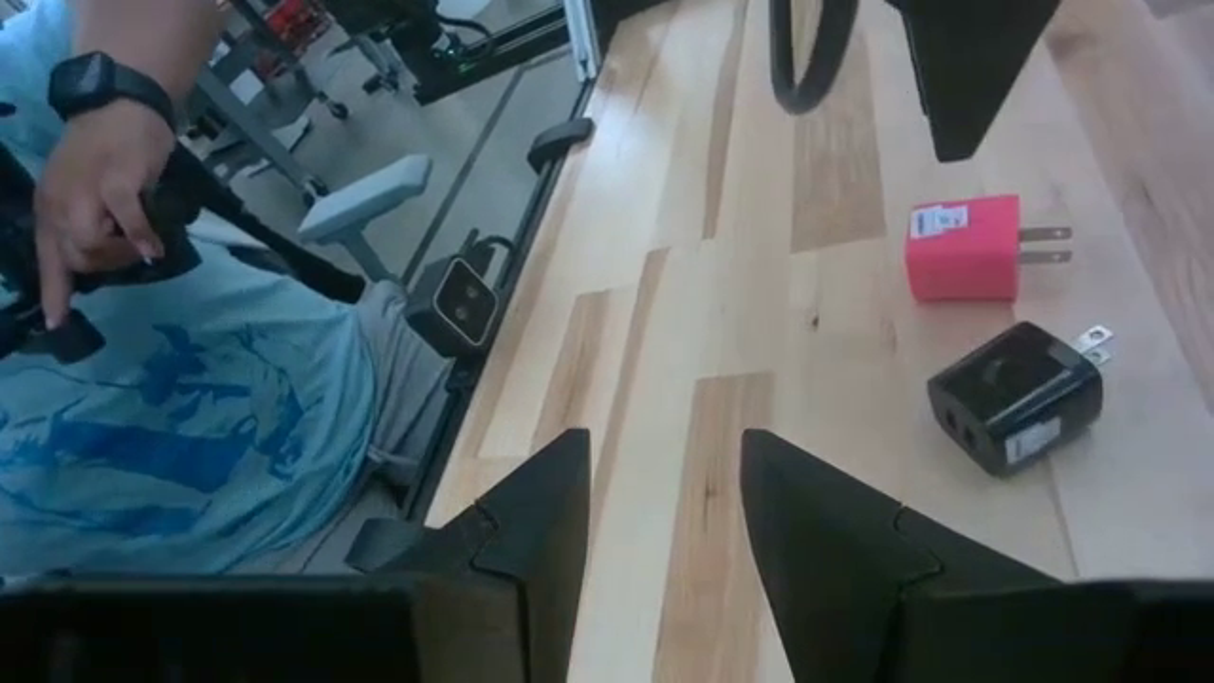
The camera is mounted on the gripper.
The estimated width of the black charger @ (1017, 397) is 39 mm.
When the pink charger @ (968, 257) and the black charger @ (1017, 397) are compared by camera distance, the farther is the pink charger.
